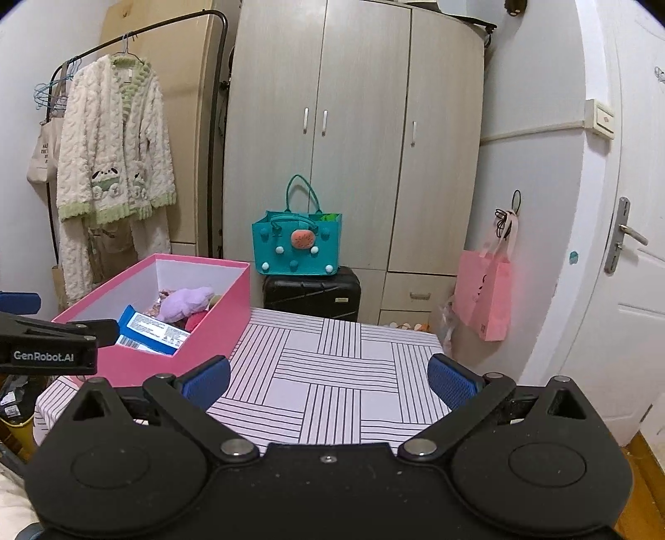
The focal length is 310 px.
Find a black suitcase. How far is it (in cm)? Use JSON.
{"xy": [312, 293], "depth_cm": 109.6}
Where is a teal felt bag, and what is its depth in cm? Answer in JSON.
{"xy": [297, 245], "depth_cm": 102.9}
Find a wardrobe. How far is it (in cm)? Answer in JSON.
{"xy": [353, 145], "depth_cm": 110.8}
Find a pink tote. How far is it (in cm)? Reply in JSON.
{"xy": [484, 290], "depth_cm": 94.8}
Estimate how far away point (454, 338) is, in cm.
128.7
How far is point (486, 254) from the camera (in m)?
1.014
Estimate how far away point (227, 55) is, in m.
1.150
